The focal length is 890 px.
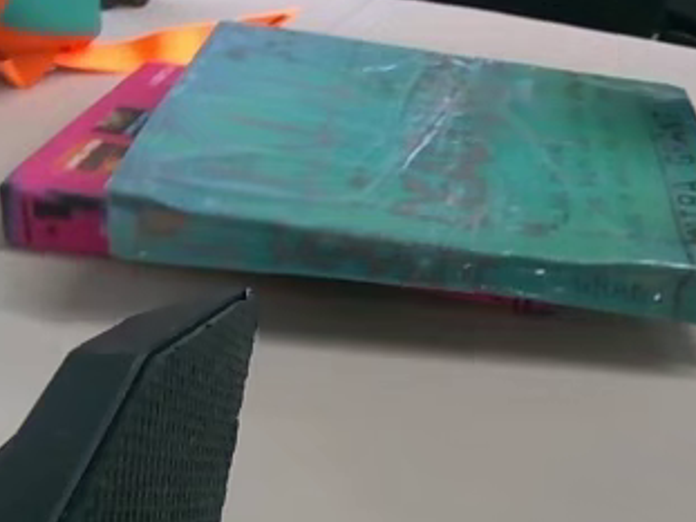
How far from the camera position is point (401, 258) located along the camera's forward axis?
0.305 m

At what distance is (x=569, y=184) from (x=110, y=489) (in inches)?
11.87

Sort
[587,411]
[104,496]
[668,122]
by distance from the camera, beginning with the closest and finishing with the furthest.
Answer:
[104,496]
[587,411]
[668,122]

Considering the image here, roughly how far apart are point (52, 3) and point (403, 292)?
273mm

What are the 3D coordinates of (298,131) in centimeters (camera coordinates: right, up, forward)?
(-1.9, 5.2, 36.5)

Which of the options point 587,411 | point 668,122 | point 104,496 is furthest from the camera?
point 668,122

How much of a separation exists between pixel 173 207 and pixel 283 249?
0.039 meters

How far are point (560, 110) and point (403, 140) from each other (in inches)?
3.38

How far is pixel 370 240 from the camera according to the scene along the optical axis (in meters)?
0.303

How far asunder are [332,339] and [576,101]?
177 millimetres

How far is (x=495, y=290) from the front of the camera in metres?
0.309

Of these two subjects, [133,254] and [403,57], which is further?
[403,57]

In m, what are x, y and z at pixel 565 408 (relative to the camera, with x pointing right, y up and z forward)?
(0.074, -0.051, 0.297)

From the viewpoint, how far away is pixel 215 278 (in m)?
0.360

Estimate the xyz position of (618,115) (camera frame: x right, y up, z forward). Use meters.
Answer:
(0.127, 0.068, 0.404)

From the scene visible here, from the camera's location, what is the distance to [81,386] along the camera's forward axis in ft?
0.249

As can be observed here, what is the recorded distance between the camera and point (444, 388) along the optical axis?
1.002 feet

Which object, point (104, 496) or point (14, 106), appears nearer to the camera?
point (104, 496)

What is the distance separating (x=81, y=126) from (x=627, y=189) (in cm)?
24.3

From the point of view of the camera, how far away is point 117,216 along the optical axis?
31.7cm

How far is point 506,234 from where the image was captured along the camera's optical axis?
31.1cm

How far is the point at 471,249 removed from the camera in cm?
30.1

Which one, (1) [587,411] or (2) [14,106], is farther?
(2) [14,106]
